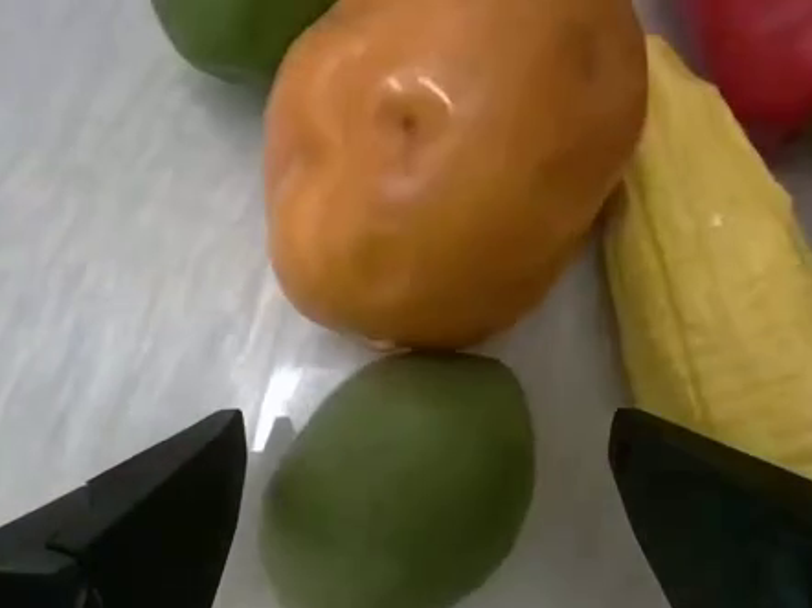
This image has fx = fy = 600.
**Is the small green fruit at pixel (403, 495) out of reach for the gripper fingertips if they can only go 0.8 centimetres in a straight line? (yes/no)**
yes

**To get to the small green fruit at pixel (403, 495), does the corn need to travel up or down in the frame?**
down

**From the camera's view, compared with the small green fruit at pixel (403, 495), is the corn right or left?**
right

